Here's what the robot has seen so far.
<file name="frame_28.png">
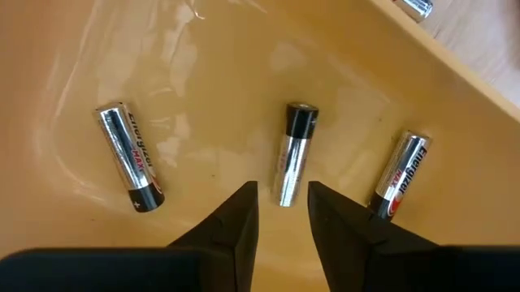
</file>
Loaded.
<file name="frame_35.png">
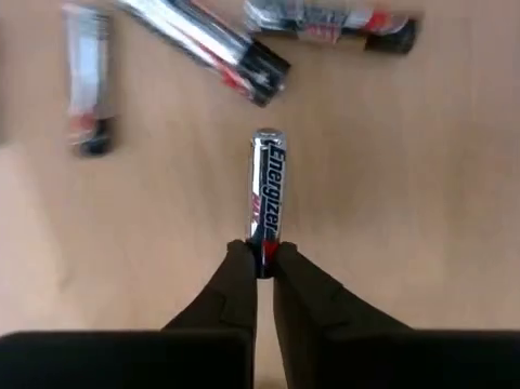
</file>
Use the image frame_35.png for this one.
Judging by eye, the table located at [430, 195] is 11.3 centimeters from the camera.
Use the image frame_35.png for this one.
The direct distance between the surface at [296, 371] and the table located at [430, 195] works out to 6.9 centimeters.
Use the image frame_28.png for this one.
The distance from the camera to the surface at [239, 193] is 9.1 centimeters.
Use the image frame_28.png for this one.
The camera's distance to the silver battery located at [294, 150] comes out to 12.8 centimeters.
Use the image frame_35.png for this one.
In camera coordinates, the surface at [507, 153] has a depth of 10.7 centimeters.
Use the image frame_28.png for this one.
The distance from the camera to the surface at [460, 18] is 12.4 centimeters.
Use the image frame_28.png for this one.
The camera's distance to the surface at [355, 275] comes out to 6.7 centimeters.
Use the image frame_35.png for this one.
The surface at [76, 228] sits 12.9 centimeters from the camera.
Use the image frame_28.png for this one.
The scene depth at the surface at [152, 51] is 10.9 centimeters.
